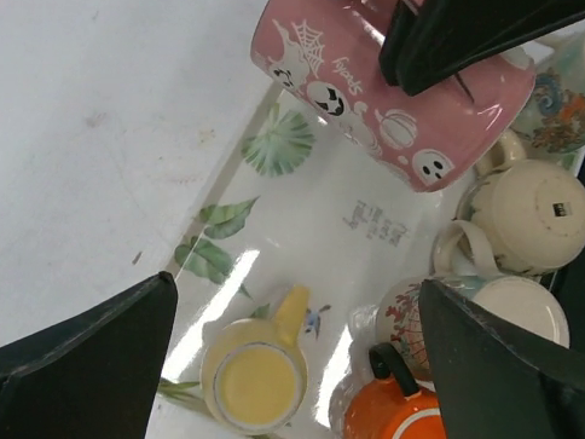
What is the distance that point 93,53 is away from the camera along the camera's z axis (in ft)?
1.445

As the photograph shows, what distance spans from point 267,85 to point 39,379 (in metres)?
0.409

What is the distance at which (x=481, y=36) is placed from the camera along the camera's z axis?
171mm

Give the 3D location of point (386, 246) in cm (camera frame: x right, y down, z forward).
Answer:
(8.6, 2.4, 43.1)

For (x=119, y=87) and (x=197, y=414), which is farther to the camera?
(x=119, y=87)

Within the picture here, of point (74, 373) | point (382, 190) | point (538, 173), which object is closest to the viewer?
point (74, 373)

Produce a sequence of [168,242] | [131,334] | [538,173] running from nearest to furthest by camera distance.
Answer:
1. [131,334]
2. [538,173]
3. [168,242]

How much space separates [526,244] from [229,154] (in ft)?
0.864

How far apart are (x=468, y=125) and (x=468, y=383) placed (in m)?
0.128

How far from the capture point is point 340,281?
0.419 m

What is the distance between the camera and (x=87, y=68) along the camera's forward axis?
437 mm

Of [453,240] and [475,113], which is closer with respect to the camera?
[475,113]

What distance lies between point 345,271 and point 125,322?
321 mm

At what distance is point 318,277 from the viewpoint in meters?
0.417

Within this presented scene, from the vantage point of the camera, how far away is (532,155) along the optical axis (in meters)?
0.424

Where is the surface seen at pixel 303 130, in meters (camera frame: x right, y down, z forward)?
(0.011, -0.083, 0.446)

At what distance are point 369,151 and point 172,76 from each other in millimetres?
276

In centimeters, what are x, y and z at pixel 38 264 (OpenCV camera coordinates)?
(-20.9, 3.7, 39.5)

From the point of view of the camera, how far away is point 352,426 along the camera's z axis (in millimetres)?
377

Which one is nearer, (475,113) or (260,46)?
(475,113)

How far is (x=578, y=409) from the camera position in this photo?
5.8 centimetres

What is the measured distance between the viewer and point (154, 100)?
43.9 centimetres

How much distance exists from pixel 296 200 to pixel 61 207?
20.1 centimetres
